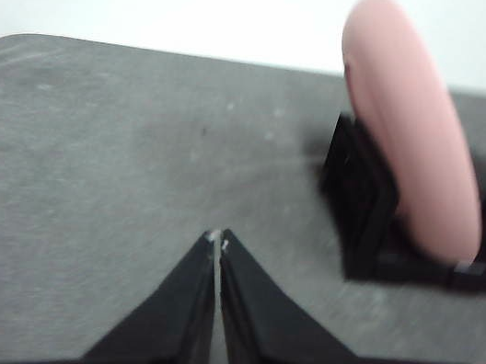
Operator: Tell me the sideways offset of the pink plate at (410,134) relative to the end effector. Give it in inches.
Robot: From here, 4.2 in right.
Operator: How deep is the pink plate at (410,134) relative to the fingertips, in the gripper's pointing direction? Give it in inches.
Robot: Roughly 4.5 in ahead of the tips.
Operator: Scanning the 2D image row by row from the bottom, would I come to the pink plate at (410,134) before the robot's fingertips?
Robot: No.
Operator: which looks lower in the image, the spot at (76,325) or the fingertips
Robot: In the image, the spot at (76,325) appears lower than the fingertips.
